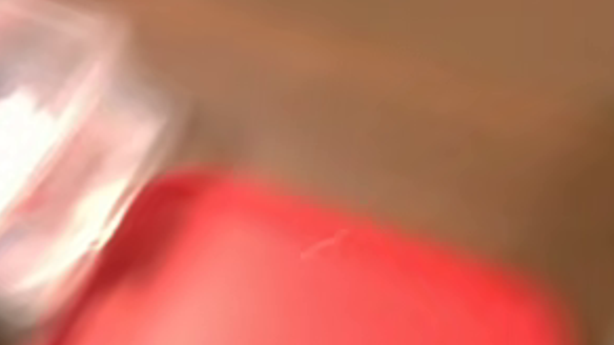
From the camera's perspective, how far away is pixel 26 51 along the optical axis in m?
0.574

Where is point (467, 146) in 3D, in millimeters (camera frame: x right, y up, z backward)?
(109, 18, -454)

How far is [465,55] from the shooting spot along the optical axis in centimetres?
45.9

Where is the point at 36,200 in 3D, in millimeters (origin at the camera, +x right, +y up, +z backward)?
(-156, -16, -410)

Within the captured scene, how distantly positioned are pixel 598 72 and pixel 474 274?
0.478 feet

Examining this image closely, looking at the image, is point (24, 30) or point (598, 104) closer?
point (598, 104)

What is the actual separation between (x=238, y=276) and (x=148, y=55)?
0.212 meters

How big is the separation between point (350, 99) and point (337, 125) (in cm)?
2.2

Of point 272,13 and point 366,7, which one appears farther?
point 272,13

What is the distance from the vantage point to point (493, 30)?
1.386 ft

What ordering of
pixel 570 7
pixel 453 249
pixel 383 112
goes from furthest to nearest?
pixel 383 112 > pixel 453 249 > pixel 570 7

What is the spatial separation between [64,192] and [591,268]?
0.322 meters

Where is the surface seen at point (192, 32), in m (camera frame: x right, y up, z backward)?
(-0.091, 0.112, -0.557)

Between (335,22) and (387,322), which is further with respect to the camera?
(335,22)

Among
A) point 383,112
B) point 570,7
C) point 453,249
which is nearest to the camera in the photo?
point 570,7

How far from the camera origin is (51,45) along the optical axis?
52.7 cm

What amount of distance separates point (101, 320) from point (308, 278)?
0.137 metres

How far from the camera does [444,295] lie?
407mm

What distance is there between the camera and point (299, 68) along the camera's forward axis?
51.6 cm

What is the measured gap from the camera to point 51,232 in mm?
430

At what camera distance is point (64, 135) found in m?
0.407

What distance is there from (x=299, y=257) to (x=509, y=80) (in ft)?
0.613

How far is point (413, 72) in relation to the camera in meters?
0.492
